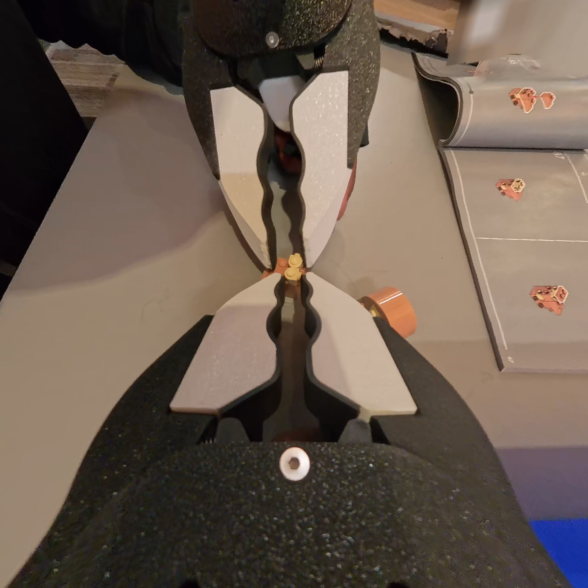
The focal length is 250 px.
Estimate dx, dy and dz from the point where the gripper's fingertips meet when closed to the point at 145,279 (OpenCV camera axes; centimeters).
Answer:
(-10.4, -0.1, 2.8)

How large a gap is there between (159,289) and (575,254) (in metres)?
0.302

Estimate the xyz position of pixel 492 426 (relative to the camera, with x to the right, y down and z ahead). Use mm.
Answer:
(114, 76, 141)

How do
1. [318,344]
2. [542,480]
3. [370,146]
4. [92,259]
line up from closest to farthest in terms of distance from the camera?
1. [318,344]
2. [542,480]
3. [92,259]
4. [370,146]

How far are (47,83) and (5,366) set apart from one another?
210 mm

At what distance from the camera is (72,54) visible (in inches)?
66.22

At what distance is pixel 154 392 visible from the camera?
0.218 ft

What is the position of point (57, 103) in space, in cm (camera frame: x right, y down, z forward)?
(-19.0, -15.3, 19.8)

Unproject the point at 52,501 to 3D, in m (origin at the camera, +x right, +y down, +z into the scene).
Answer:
(-0.122, 0.105, 0.125)

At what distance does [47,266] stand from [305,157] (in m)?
0.192

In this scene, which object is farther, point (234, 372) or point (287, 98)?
point (287, 98)

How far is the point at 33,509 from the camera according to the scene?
123 millimetres

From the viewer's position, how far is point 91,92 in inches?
59.75

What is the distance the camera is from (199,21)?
0.112 metres

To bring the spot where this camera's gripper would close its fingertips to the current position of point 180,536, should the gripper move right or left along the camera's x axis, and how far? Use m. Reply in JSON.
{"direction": "left", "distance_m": 0.018}

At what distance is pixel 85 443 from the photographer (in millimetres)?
134

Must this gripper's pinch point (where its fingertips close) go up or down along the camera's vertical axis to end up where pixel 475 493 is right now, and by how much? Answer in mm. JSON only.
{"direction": "down", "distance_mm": 50}

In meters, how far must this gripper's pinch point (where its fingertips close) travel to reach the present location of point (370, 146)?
0.162

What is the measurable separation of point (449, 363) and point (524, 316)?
2.48 inches

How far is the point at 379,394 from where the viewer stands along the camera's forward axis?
0.222ft

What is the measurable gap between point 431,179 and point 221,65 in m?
0.177

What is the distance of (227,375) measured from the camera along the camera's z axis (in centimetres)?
7.2

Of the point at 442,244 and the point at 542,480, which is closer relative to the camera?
the point at 542,480

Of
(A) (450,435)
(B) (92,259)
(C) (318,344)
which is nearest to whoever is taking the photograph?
(A) (450,435)

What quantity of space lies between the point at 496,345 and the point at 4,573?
11.12 inches

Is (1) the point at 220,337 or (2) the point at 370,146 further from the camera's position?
(2) the point at 370,146

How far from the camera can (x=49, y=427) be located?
137 millimetres
